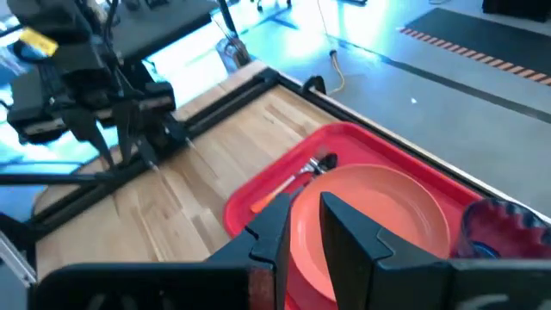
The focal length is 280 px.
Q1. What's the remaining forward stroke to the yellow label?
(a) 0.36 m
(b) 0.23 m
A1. b

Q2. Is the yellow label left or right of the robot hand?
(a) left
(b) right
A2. a

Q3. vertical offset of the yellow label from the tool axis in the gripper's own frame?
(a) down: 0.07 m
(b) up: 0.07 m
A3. b

